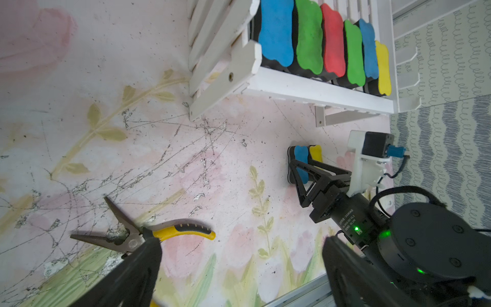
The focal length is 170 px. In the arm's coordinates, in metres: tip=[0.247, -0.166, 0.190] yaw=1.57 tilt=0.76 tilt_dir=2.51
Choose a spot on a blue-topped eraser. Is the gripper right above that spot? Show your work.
Blue-topped eraser: pixel (275, 34)
Going straight down, the gripper lands at: (182, 201)
Gap right in the picture ~ 0.040 m
Gap up in the picture ~ 0.147 m
Picture right, in the arm's axes = (cos(yaw), sin(yaw)) = (cos(1.57), sin(1.57)) = (0.001, 1.000)
Picture up, in the arm's axes = (-sin(yaw), cos(yaw)) = (-1.000, 0.001)
Move = gap right * picture right + gap up * picture up = 0.040 * (0.001, 1.000) + 0.147 * (-1.000, 0.001) = (-0.147, 0.040) m
Goal = tip + move = (0.247, -0.166) + (-0.147, 0.040) = (0.100, -0.126) m
Length of the move = sqrt((-0.147)**2 + 0.040**2) = 0.152 m
Lined up (within 0.02 m)? 0.152 >= 0.02, so no
